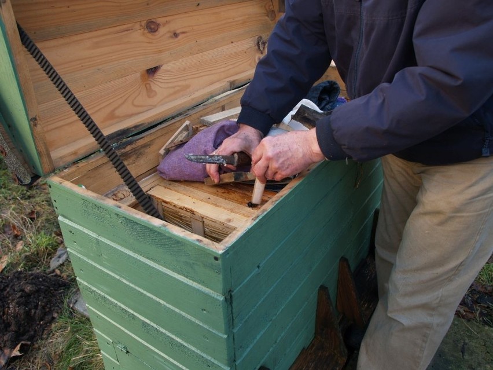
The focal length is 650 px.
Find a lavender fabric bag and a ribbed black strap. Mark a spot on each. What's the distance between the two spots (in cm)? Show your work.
Lavender fabric bag: pixel (195, 147), depth ≈ 175.2 cm
Ribbed black strap: pixel (88, 124), depth ≈ 151.2 cm
Gap across the image ≈ 23.1 cm
Depth gap = 175.2 - 151.2 = 24.0 cm
Distance = √(gap across the image² + depth gap²) = √(23.1² + 24.0²) = 33.3 cm
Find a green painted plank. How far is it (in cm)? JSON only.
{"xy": [140, 235], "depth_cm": 137.5}
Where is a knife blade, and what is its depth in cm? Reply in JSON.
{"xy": [220, 158], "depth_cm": 155.1}
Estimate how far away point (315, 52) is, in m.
1.731
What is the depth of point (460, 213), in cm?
155.9
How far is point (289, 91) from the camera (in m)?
1.728
